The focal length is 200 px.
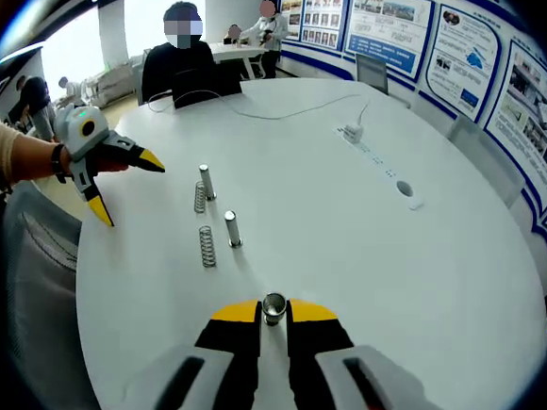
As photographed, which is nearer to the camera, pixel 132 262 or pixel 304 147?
pixel 132 262

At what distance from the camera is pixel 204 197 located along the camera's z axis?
0.281 metres

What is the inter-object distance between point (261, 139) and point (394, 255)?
32.0cm

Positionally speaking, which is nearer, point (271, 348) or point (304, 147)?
point (271, 348)

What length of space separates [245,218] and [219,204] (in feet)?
0.151

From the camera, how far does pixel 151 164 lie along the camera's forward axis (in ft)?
0.800

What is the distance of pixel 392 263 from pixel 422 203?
0.171 metres

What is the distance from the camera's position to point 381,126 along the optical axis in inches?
19.42

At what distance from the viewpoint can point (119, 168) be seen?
251 mm

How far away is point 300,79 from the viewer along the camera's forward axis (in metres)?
0.735

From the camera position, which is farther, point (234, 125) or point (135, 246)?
point (234, 125)

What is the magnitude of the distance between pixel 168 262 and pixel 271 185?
7.34 inches

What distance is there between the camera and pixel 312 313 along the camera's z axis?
85 mm

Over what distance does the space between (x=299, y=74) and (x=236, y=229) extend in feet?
12.304

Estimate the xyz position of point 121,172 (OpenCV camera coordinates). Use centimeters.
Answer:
(-31.2, -6.8, 31.5)

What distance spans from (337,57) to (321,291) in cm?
300.3

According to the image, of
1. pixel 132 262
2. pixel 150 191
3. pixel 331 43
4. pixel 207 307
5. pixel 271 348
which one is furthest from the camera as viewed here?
pixel 331 43

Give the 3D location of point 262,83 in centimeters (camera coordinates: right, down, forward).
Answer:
(-4.2, -46.8, 66.1)

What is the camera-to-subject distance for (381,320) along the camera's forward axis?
17.8 cm

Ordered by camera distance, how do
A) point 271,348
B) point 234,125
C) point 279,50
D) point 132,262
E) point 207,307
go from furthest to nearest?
point 279,50
point 234,125
point 132,262
point 207,307
point 271,348

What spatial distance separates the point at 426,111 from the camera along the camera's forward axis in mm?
1358

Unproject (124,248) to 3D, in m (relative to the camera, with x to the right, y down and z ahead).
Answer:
(-0.210, 0.061, 0.217)

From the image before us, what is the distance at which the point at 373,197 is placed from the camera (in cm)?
30.3
